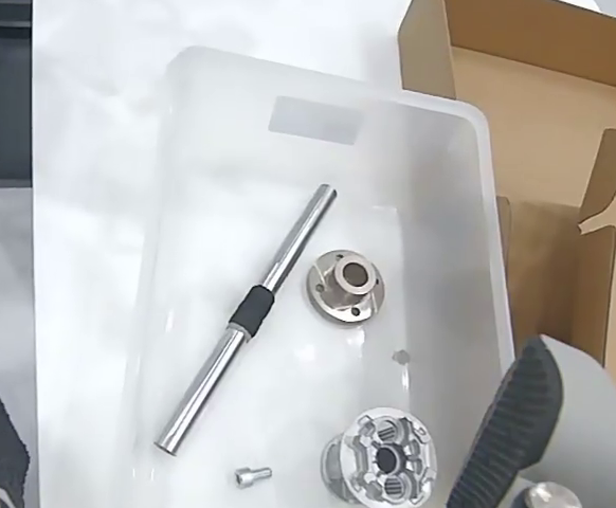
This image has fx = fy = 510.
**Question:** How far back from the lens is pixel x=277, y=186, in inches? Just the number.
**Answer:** 15.5

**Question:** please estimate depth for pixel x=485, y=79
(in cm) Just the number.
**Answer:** 51.7

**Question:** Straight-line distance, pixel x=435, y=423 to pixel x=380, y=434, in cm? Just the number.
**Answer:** 5.4

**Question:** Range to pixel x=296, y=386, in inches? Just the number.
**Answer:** 12.9

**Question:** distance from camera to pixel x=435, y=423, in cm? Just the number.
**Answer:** 31.0

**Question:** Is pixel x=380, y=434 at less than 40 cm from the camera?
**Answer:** Yes.

